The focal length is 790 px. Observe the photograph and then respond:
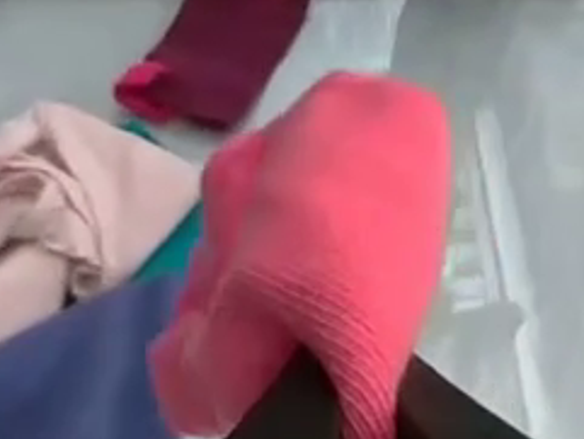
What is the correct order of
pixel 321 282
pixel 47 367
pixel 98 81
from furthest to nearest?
pixel 98 81
pixel 47 367
pixel 321 282

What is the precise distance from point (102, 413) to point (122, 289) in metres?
0.063

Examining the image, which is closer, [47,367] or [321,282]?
[321,282]

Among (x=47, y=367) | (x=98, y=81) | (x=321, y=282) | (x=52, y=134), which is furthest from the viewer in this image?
(x=98, y=81)

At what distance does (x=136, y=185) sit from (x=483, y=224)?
194mm

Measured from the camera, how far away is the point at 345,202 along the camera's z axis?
10.4cm

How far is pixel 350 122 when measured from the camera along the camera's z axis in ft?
0.377

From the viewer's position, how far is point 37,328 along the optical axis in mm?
373

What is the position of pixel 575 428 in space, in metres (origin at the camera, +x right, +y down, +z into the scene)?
(0.139, 0.102, 0.382)

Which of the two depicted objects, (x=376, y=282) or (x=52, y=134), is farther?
(x=52, y=134)

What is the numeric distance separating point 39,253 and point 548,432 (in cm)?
26.4

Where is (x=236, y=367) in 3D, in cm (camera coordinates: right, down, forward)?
(-0.8, 2.1, 10.8)

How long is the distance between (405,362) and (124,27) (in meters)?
0.474

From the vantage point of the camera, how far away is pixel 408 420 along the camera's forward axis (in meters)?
0.082

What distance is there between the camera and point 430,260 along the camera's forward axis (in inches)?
4.25

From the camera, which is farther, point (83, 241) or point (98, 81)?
point (98, 81)

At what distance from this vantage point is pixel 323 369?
0.306 feet

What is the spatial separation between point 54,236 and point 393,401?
0.324m

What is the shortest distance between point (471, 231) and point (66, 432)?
9.42 inches

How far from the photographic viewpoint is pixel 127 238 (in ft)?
1.351

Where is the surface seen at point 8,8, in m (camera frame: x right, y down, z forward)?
(-0.195, -0.144, 0.542)

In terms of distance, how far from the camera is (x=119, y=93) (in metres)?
0.475

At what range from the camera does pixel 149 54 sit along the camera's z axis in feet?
1.646
